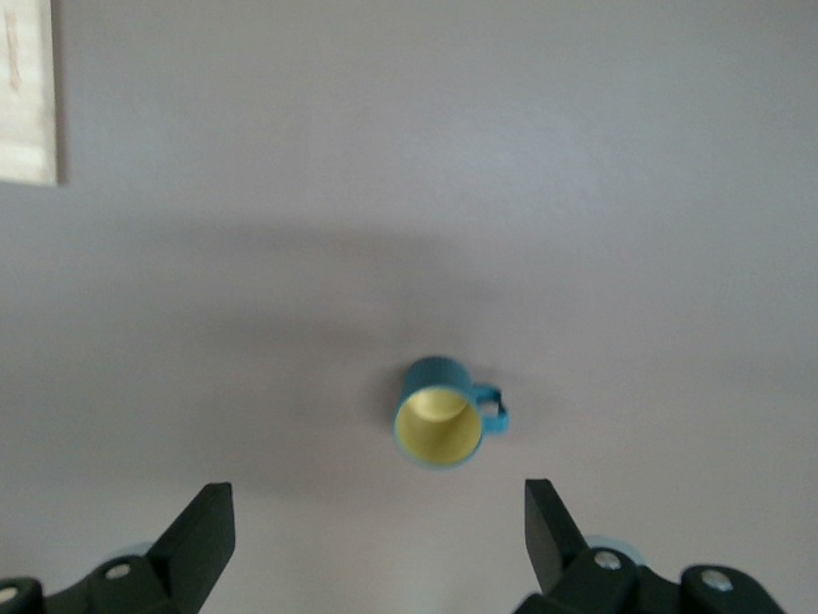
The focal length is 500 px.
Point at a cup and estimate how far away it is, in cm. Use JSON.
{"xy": [441, 421], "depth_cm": 53.6}
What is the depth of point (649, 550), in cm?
56.7
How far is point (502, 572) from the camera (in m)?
0.586
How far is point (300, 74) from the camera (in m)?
0.477
